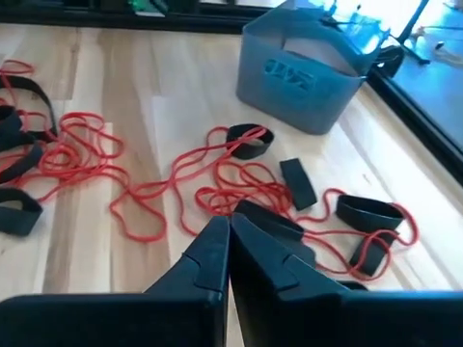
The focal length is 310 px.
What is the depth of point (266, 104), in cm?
36.4
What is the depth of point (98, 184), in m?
0.272
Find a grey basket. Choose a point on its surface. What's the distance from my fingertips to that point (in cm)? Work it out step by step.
Where the fingertips would meet: at (231, 227), depth ≈ 10.9 cm
Grey basket: at (293, 77), depth ≈ 32.8 cm
Ahead = object depth − fingertip depth = 32.8 − 10.9 = 21.9 cm
Right of the fingertips ≈ 8.6 cm
Down from the fingertips ≈ -11.9 cm
Straight-line distance = √(ahead² + right² + down²) = √(21.9² + 8.6² + (-11.9)²) = 26.4 cm
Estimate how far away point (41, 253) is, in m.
0.224
